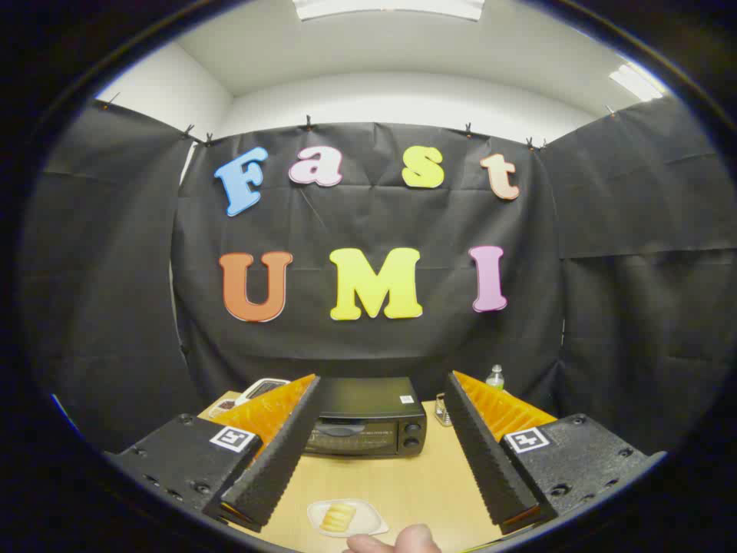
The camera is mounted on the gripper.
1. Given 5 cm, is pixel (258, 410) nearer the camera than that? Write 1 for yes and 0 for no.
0
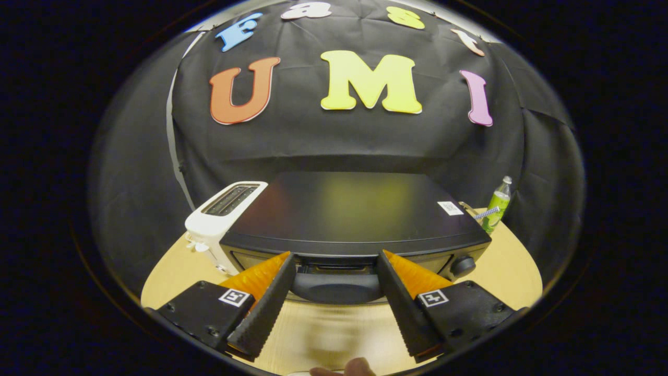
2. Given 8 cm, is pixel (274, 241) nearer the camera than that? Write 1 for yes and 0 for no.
0
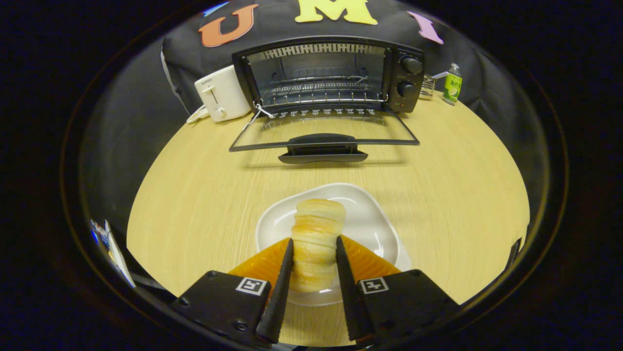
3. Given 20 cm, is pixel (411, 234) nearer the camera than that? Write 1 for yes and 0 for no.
1
